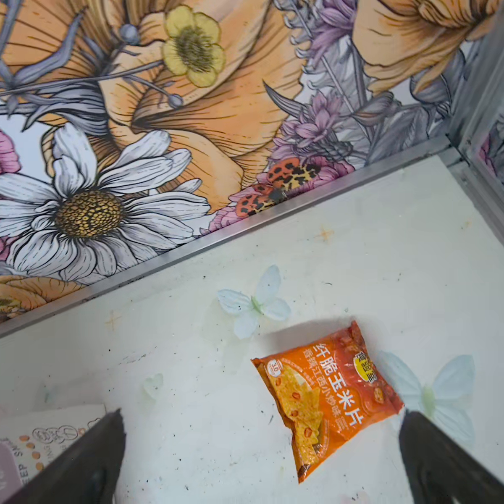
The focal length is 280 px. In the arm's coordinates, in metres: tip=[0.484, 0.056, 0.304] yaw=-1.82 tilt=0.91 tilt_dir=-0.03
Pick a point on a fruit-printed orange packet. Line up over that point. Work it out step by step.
Fruit-printed orange packet: pixel (333, 394)
Going straight down, the gripper lands at: (318, 406)
Offset right in the image: about 0.018 m
Offset up in the image: about 0.012 m
Image right, in the arm's axes = (cos(yaw), sin(yaw)) = (cos(-1.82), sin(-1.82)) = (-0.247, -0.969)
Image up, in the arm's axes = (-sin(yaw), cos(yaw)) = (0.969, -0.247)
Move = offset right * image right + offset up * image up = 0.018 * (-0.247, -0.969) + 0.012 * (0.969, -0.247) = (0.007, -0.020) m
Goal = tip + move = (0.484, 0.056) + (0.007, -0.020) = (0.491, 0.036) m
Distance to move = sqrt(0.007^2 + (-0.020)^2) = 0.021 m
Already lined up (within 0.02 m)? 0.021 >= 0.02, so no
